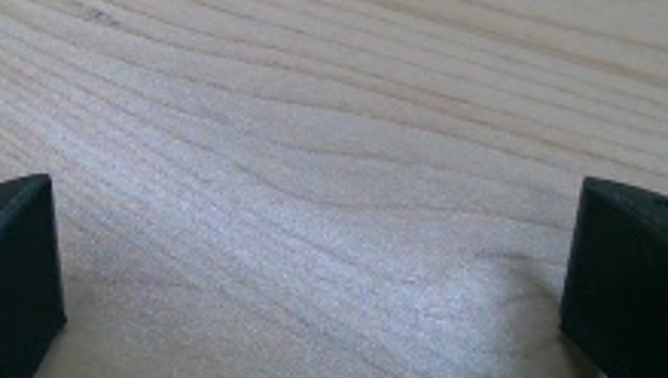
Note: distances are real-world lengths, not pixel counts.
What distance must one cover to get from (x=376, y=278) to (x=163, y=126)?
0.149 feet

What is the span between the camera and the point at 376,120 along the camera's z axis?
120mm

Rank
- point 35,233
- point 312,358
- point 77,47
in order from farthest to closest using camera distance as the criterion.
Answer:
point 77,47 → point 312,358 → point 35,233

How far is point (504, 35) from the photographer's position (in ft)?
0.435

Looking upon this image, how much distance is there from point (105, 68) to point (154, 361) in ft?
0.183

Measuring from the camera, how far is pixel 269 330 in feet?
0.330

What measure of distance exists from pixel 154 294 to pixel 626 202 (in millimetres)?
66

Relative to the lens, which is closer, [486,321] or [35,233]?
[35,233]

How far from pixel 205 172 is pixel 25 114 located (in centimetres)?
3.5

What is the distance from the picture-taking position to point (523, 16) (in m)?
0.135

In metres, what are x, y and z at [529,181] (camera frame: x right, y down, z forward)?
(0.033, -0.001, 0.118)

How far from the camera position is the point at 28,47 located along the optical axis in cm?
12.0

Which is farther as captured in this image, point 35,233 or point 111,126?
point 111,126

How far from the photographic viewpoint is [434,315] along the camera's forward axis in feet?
0.344

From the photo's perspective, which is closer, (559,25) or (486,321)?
(486,321)

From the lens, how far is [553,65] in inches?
5.12

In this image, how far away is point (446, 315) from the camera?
0.344 ft

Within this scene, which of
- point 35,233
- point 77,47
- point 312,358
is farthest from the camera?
point 77,47

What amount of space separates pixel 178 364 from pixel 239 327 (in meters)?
0.010

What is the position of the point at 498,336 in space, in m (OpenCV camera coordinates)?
(0.024, 0.022, 0.104)

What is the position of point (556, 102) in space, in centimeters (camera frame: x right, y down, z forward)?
(4.0, -1.6, 12.6)

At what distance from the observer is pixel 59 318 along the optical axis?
9.5 cm
